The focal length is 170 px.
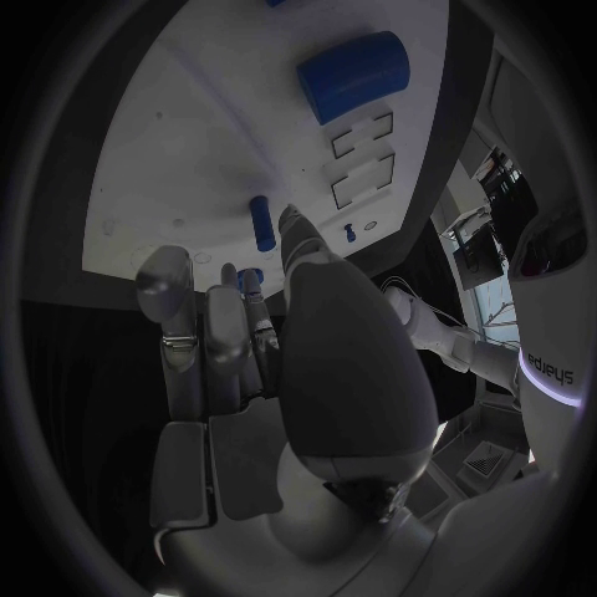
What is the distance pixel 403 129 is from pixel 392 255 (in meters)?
0.425

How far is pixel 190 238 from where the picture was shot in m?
0.141

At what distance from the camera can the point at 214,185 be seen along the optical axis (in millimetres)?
106

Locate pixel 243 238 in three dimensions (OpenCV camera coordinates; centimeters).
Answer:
(-5.7, -5.3, 17.7)

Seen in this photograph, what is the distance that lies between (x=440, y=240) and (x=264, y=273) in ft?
5.109

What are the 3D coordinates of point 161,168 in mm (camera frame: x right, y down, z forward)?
(-85, -66, 74)

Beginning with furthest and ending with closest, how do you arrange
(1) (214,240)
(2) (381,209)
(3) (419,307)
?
(3) (419,307) > (2) (381,209) > (1) (214,240)

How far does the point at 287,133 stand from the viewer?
0.334 feet

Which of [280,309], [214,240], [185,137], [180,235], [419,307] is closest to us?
[185,137]

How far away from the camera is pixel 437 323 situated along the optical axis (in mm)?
389

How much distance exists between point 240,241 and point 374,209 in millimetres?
189

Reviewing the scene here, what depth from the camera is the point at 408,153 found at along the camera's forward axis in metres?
0.138

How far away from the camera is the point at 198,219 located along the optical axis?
0.126 meters

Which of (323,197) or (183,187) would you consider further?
(323,197)

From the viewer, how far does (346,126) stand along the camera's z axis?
0.327 feet

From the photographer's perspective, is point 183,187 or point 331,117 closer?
point 331,117

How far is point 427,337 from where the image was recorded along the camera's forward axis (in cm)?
38.2

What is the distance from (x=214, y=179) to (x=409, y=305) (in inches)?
18.31

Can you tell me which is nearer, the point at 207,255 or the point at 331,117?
the point at 331,117

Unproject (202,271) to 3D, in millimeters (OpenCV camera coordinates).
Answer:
(-130, -29, 214)

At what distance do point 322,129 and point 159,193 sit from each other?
0.418 ft

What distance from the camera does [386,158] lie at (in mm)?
120

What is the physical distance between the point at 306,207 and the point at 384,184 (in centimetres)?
9.1
